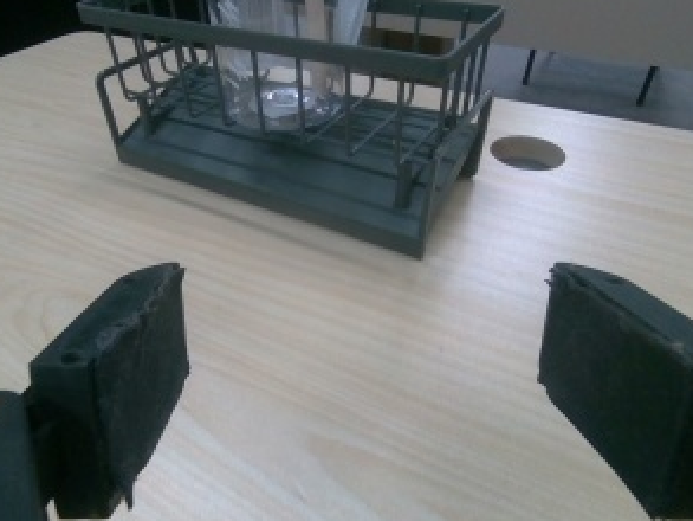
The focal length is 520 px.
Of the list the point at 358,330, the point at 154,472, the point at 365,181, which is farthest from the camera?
the point at 365,181

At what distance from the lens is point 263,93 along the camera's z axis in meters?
0.275

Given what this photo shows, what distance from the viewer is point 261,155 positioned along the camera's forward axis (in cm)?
32.3

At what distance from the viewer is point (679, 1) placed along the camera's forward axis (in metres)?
1.294

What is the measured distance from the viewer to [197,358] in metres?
0.227

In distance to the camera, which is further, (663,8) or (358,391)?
(663,8)

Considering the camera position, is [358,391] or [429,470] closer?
[429,470]

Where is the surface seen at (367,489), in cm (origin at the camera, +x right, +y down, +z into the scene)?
(0.7, 8.2, 18.5)

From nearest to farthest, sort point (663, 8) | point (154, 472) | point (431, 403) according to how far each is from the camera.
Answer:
point (154, 472)
point (431, 403)
point (663, 8)

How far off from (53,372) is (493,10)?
282 millimetres

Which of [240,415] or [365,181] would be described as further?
[365,181]

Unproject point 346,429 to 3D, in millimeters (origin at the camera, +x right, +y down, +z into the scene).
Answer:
(0, 67, 203)

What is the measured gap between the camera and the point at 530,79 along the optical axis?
2121mm

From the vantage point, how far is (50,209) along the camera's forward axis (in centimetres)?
31.3

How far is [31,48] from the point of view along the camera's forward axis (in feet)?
1.786

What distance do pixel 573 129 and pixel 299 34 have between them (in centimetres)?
23.5

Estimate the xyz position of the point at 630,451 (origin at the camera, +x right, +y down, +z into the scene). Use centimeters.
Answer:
(4.3, 2.9, 8.0)

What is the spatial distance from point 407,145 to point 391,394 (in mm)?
155

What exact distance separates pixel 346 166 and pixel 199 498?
19.6cm

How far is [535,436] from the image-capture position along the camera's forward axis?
202 mm

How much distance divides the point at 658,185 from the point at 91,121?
41.9 centimetres

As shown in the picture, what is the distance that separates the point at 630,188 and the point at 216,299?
26.5 centimetres

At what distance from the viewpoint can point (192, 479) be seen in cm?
18.6
